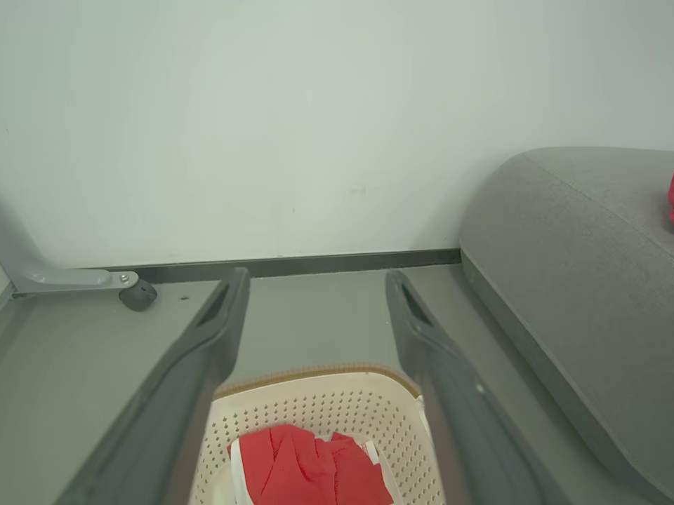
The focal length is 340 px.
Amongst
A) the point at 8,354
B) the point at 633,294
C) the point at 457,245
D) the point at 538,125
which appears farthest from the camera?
the point at 457,245

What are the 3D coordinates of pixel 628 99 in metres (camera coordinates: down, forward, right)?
(-0.307, 0.705, 0.580)

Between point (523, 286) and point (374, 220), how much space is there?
0.31m

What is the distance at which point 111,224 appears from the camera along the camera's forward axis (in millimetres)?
615

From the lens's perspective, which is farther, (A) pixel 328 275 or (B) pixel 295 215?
(A) pixel 328 275

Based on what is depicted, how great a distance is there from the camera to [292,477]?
400 millimetres

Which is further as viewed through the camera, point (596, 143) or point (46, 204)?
point (596, 143)

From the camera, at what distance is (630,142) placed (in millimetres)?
772

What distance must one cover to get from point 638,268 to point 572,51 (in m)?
0.42

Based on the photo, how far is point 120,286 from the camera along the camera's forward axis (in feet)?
2.04

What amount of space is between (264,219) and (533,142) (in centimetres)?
57.1

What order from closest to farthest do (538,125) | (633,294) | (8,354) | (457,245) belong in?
(633,294), (8,354), (538,125), (457,245)

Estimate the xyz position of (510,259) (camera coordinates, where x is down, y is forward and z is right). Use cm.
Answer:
(1.2, 62.3, 30.7)

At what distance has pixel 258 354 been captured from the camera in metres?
0.61

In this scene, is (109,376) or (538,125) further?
(538,125)

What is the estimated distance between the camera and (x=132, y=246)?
65.4 cm

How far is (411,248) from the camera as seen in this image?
2.757 feet

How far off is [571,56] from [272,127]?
0.54 m

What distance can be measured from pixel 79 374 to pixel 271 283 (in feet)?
1.30

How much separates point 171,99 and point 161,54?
0.206ft

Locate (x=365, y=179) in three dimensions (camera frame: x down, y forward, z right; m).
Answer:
(-0.144, 0.691, 0.056)

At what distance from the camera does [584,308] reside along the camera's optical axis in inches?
19.46

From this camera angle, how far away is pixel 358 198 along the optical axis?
0.71 m
